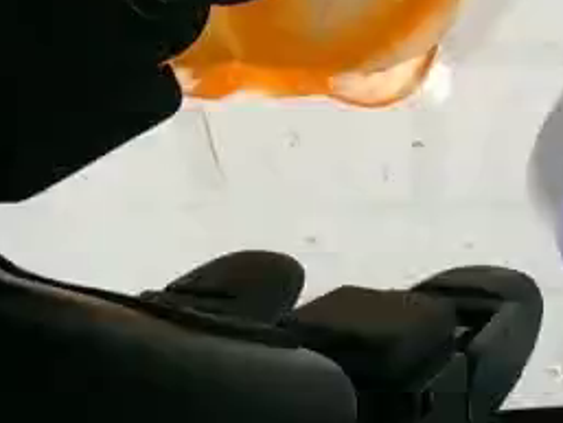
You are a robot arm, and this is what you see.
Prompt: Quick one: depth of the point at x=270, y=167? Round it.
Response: Around 34 cm.

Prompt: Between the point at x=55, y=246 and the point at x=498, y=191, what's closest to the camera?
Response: The point at x=498, y=191.

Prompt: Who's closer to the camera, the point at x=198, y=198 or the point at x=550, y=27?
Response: The point at x=550, y=27.

